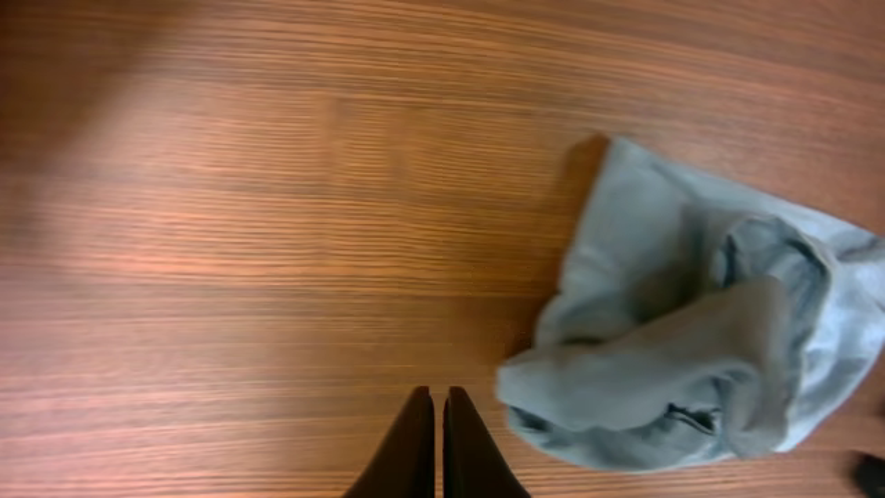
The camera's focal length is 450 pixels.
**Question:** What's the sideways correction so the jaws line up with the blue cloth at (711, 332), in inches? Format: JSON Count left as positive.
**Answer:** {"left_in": -5.7}

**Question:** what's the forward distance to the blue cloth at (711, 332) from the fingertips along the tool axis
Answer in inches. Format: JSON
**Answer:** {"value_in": 4.9}

